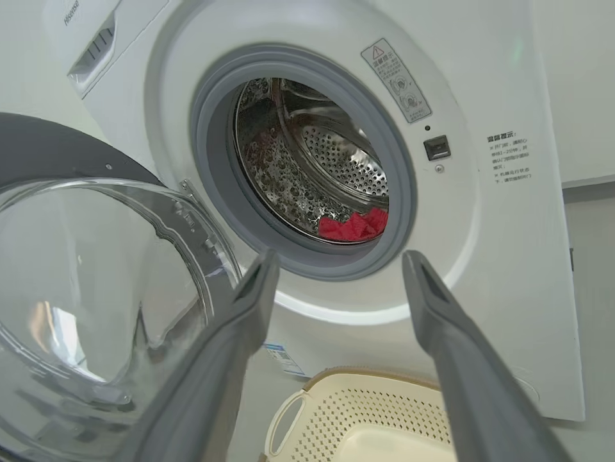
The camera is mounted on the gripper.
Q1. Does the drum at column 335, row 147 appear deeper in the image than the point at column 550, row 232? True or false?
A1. true

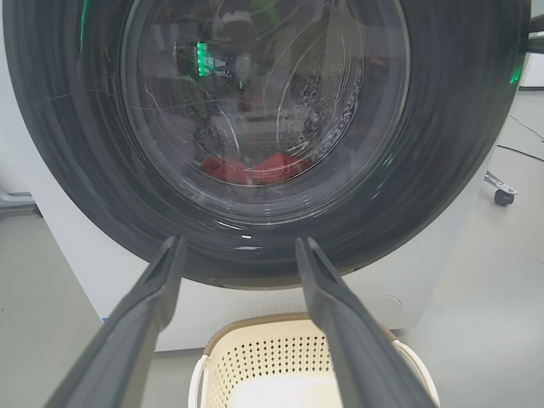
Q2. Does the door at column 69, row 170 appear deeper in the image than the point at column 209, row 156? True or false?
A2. false

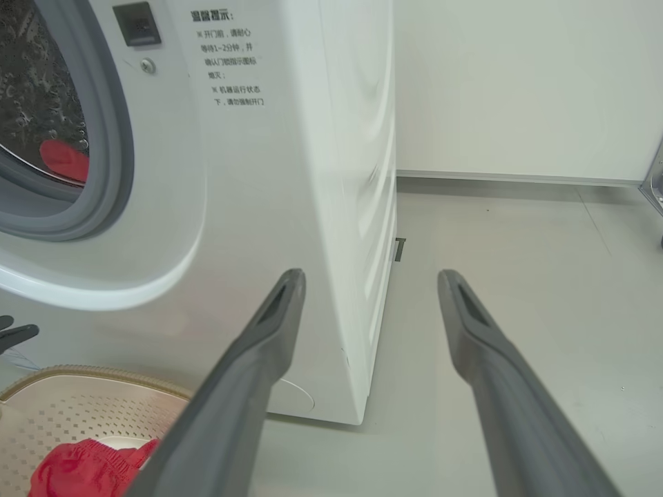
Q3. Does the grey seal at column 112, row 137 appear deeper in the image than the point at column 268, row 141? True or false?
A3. true

